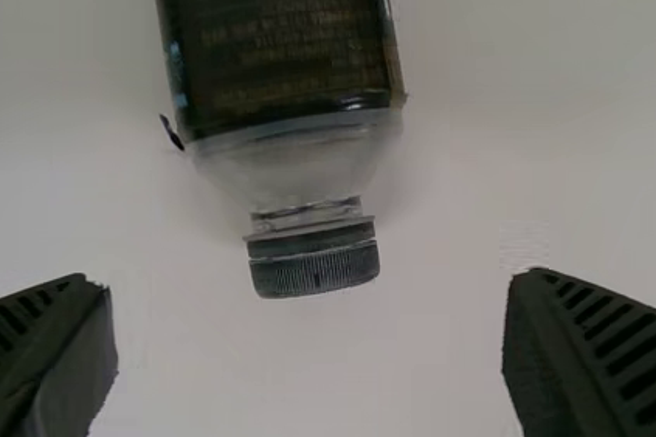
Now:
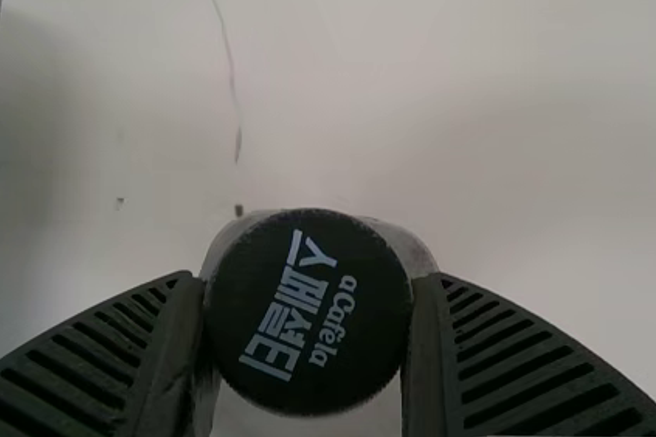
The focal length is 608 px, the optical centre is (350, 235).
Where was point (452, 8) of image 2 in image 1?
out of view
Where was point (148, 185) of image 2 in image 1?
out of view
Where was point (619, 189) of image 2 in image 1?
out of view
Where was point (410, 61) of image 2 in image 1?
out of view
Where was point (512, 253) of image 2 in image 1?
[512, 49]
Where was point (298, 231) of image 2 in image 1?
moved
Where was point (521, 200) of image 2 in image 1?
out of view
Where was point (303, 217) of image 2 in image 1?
moved
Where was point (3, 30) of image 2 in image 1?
out of view
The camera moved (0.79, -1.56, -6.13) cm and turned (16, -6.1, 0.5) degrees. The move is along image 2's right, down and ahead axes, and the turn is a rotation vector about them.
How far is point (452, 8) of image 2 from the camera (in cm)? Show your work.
Match in image 1: out of view, so can't triangulate
Estimated depth: about 32.8 cm
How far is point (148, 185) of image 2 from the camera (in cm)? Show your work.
Match in image 1: out of view, so can't triangulate
Estimated depth: about 29.5 cm
